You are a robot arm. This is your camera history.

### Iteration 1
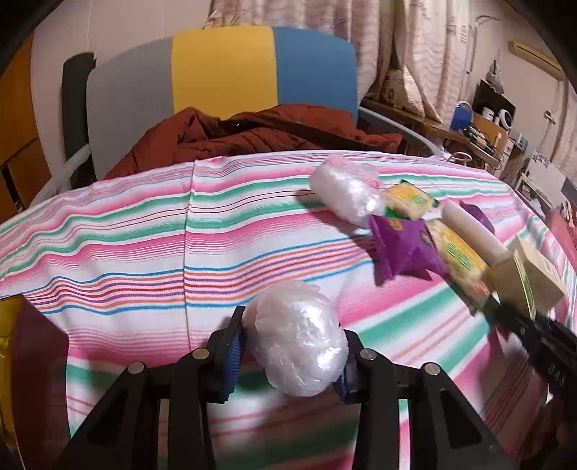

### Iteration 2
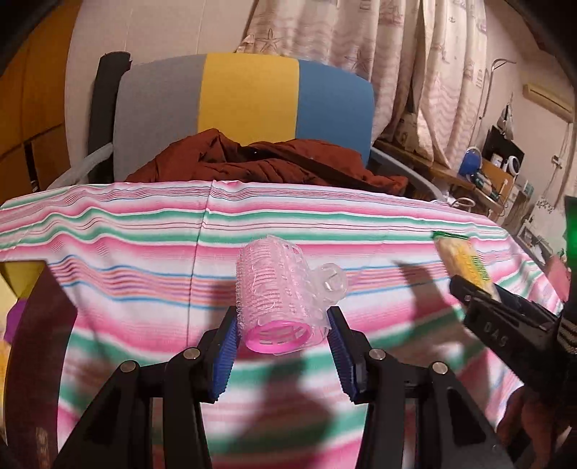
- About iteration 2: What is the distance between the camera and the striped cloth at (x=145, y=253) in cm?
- 17.7 cm
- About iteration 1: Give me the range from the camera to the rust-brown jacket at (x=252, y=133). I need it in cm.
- 37.0 cm
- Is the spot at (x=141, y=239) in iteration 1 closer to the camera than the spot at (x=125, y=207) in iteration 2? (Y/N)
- Y
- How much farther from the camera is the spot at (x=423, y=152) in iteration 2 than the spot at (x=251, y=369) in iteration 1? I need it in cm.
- 83.1 cm
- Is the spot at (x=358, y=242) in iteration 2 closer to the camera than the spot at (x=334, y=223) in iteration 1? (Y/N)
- N
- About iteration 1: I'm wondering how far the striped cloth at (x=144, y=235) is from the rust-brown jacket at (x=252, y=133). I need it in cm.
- 29.7 cm
